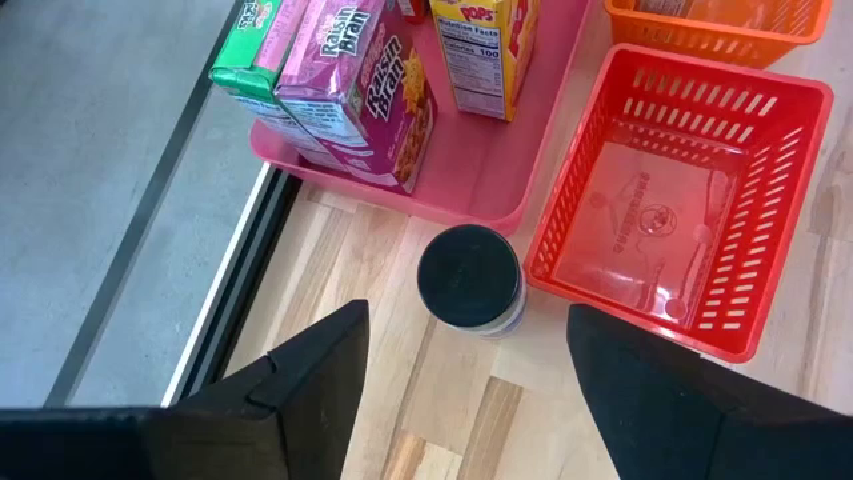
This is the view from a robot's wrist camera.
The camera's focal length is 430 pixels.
In the gripper's forward direction, the gap from the tips to the pink bran box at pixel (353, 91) measures 12.7 cm.
The pink tray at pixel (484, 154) has a depth from the camera of 31.4 cm.
Distance from the claw tips to the red basket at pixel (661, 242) is estimated at 21.2 cm.
